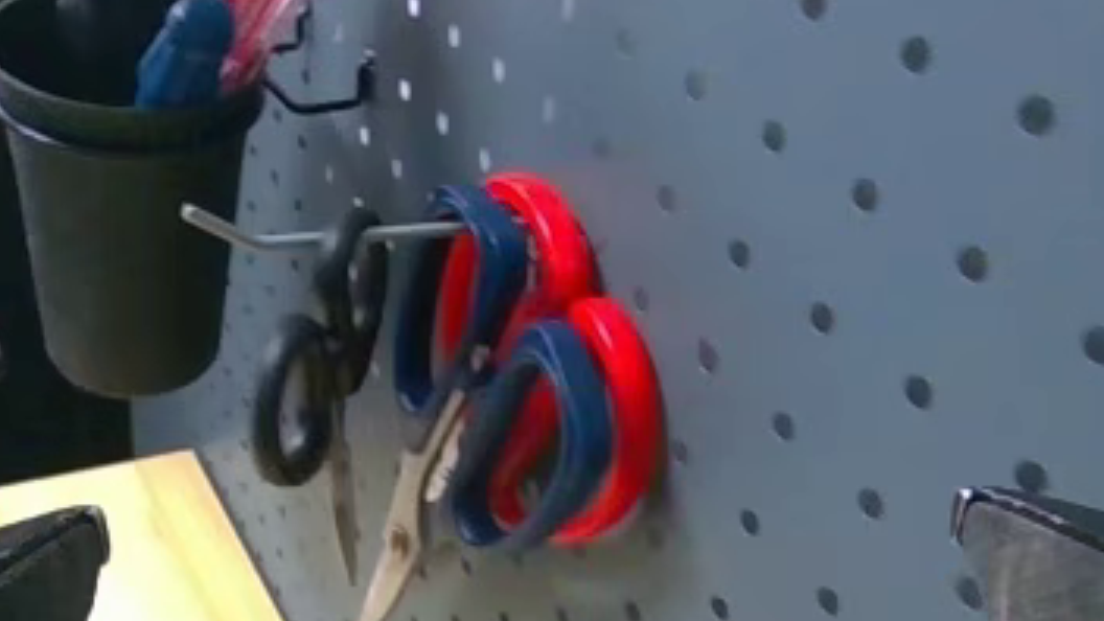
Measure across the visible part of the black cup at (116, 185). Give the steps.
True size: about 6.8 cm
Edge pixels: (22, 209), (244, 154)
Size in the image = sqrt((244 - 22)^2 + (209 - 154)^2) = 229 px
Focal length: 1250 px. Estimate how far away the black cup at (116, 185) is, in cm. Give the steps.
Distance from the camera = focal length * true size / size in the image = 1250 * 6.8 / 229 = 37.1 cm
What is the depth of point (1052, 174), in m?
0.170
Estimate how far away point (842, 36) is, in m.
0.198
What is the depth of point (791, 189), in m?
0.215
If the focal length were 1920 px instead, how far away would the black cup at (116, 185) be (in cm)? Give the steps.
Distance from the camera = focal length * true size / size in the image = 1920 * 6.8 / 229 = 57.0 cm
